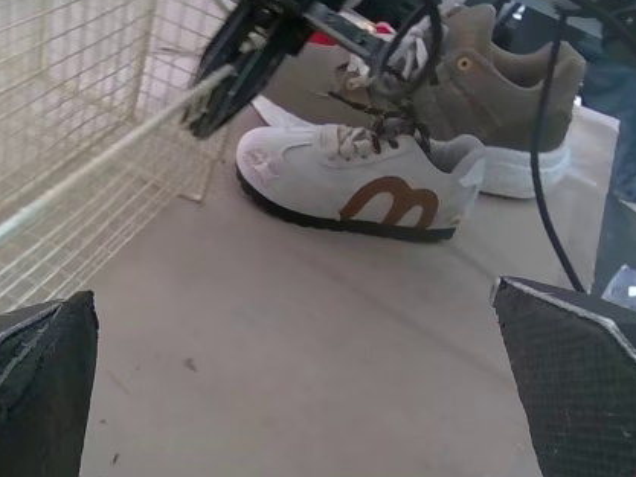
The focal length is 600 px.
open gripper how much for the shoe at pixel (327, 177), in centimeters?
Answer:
6.6 cm
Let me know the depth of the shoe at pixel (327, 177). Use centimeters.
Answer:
38.2 cm
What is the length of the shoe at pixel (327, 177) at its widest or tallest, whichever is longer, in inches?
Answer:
6.2 in
